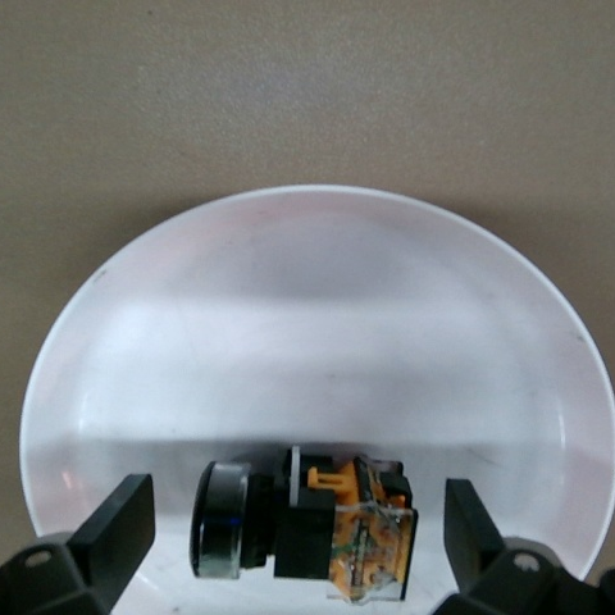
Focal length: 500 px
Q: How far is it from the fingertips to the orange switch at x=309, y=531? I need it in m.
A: Measured from the fingertips, the orange switch at x=309, y=531 is 0.018 m away.
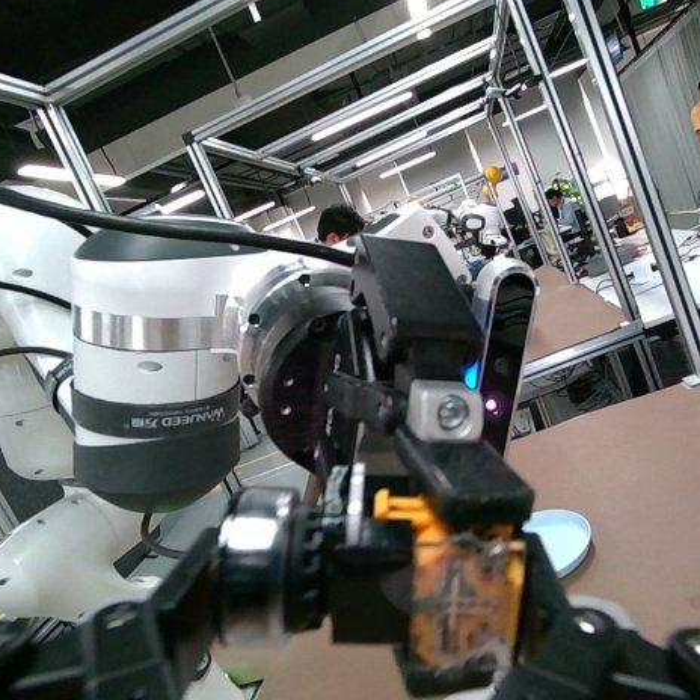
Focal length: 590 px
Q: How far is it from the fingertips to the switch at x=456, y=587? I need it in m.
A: Measured from the fingertips, the switch at x=456, y=587 is 0.050 m away.
